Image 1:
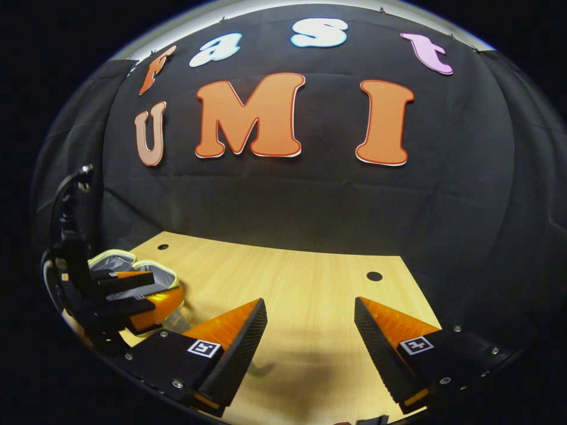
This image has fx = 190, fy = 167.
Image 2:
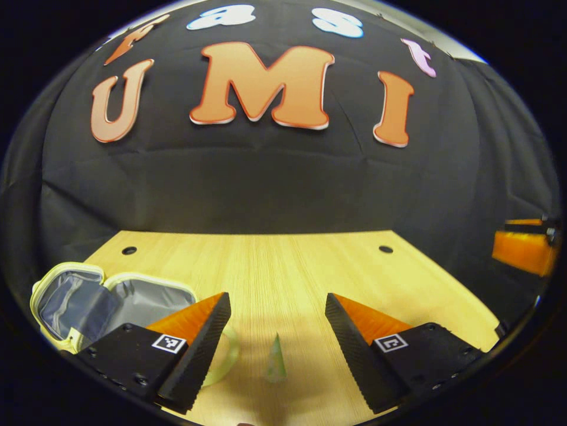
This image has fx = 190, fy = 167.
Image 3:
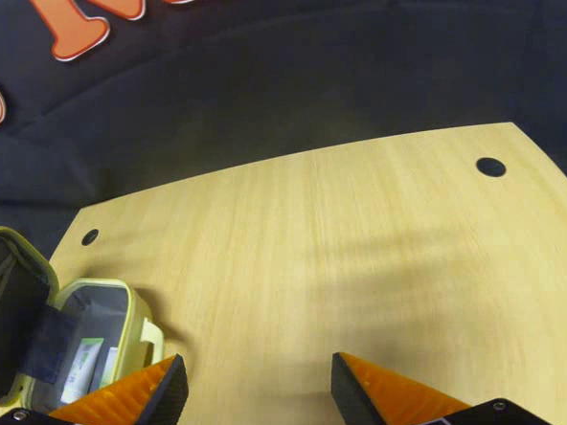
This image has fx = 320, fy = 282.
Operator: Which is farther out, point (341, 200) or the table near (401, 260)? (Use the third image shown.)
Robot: point (341, 200)
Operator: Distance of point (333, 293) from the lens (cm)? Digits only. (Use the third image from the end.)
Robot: 46.4
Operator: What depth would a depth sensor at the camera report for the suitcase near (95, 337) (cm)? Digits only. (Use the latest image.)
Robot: 39.5
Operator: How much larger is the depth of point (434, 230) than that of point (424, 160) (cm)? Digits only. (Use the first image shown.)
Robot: 8.7
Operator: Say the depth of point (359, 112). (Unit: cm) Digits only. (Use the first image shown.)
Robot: 43.5
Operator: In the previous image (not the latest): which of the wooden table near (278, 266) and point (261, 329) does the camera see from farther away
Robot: wooden table near (278, 266)
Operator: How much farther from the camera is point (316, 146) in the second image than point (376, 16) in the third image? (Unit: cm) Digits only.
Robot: 17.6
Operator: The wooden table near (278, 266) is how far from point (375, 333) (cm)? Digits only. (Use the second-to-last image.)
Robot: 44.4
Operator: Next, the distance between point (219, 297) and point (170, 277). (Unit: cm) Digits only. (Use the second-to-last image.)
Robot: 38.5
